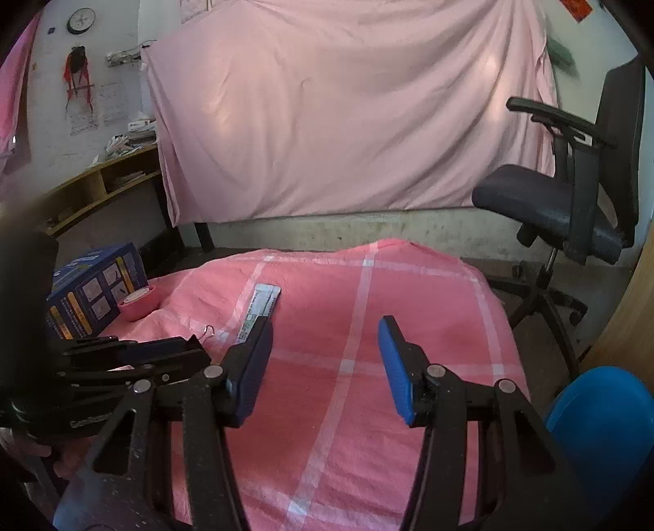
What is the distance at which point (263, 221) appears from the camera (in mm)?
1253

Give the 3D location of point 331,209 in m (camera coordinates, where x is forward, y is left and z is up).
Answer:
(1.086, -0.039, 0.222)

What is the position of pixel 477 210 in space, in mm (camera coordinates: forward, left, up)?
(933, -676, 220)

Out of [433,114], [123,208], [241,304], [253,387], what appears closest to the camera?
[253,387]

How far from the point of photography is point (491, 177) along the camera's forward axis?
1.778ft

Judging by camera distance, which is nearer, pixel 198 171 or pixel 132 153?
pixel 132 153

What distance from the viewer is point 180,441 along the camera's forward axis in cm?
10.5

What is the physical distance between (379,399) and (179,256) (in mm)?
1634

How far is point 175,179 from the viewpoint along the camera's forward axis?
1039mm

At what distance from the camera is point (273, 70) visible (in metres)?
0.806

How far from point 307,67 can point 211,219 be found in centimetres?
89.2

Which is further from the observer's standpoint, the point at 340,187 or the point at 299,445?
the point at 340,187

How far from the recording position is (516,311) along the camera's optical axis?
565 mm

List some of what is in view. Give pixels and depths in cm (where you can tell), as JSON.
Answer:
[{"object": "black office chair", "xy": [564, 196]}, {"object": "pink sheet", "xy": [348, 110], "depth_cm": 84.5}]

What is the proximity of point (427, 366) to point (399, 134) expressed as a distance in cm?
95.3

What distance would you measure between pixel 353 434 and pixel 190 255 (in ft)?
5.185

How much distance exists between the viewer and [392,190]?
3.154ft

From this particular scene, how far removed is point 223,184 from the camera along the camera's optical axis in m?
1.117
